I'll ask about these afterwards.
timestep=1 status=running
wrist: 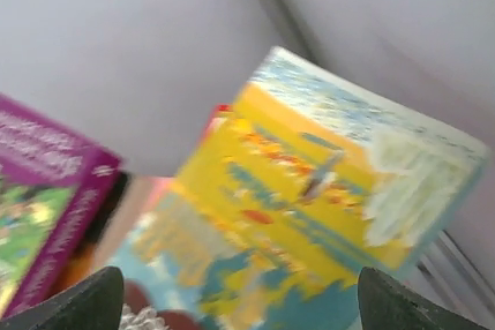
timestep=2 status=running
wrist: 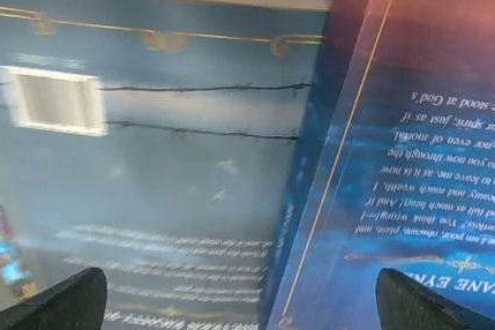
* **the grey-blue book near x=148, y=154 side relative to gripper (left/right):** left
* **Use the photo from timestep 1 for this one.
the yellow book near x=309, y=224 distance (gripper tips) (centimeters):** 7
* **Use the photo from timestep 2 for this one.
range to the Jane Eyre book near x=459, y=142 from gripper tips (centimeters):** 8
